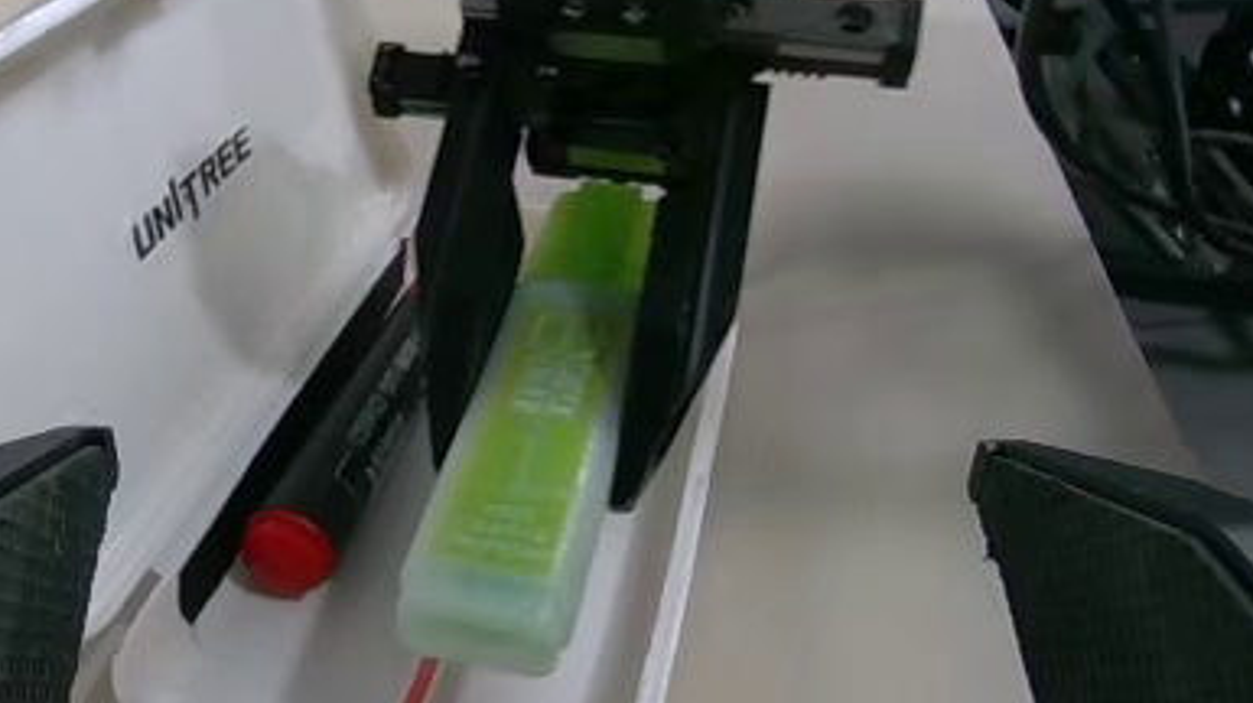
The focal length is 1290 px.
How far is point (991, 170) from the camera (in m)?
0.40
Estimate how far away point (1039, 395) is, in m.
0.30
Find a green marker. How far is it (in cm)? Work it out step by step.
Pixel: (509, 532)
Edge pixels: (474, 407), (612, 445)
Apparent size = sqrt((612 - 474)**2 + (445 - 407)**2) = 143 px
Actual size ~ 2.3 cm
Depth = focal length * actual size / apparent size = 1290 * 2.3 / 143 = 20.7 cm
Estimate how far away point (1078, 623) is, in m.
0.09
